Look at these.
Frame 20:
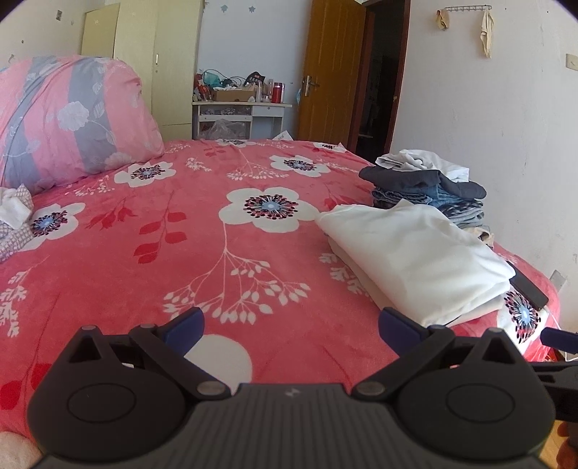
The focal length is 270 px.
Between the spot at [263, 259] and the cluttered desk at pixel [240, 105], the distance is 2.025m.
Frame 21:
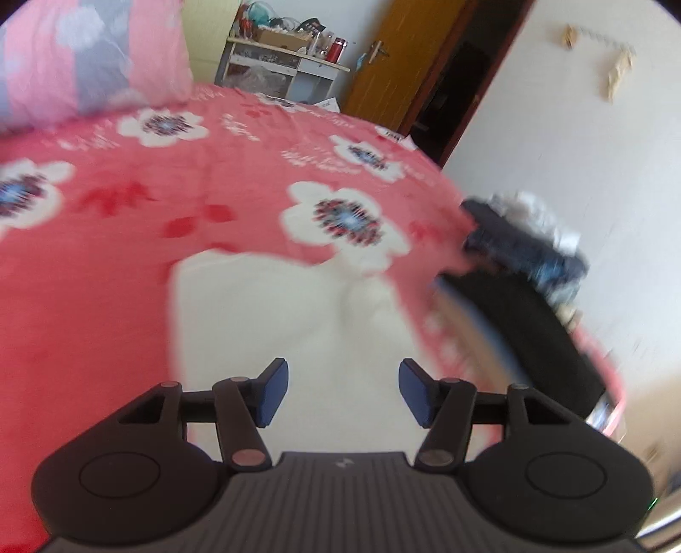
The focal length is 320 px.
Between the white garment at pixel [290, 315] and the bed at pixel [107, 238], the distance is 0.256m.
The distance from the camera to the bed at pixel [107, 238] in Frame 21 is 0.312m.
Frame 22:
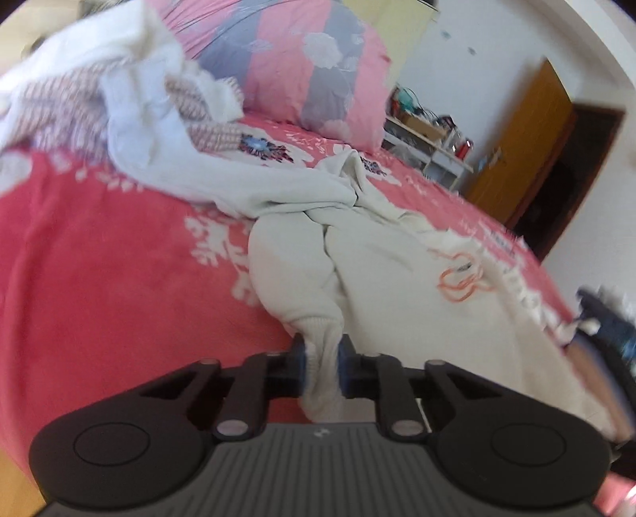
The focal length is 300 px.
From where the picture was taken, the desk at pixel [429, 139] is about 2.012m away.
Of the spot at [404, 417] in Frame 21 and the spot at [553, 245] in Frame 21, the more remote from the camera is the spot at [553, 245] in Frame 21.
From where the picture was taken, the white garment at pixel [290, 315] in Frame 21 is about 0.333m away.
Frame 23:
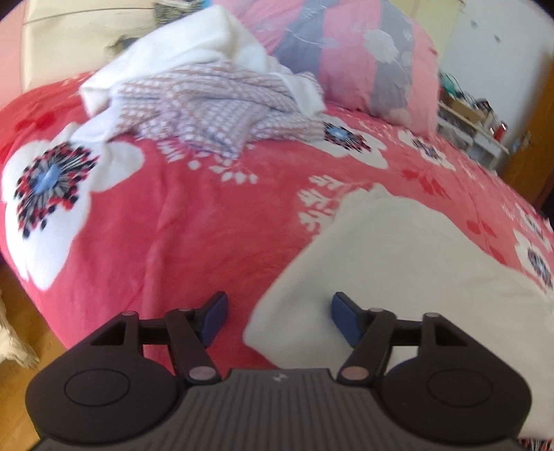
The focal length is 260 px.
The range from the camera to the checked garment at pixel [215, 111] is 0.280m.
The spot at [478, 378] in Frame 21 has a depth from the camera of 0.374m.
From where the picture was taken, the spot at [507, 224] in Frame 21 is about 0.524m away.
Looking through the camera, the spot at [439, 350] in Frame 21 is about 0.390m away.
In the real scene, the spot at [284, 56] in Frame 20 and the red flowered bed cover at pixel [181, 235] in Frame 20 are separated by 2.456m, point to point.
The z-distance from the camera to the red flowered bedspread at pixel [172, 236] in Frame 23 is 0.175m.
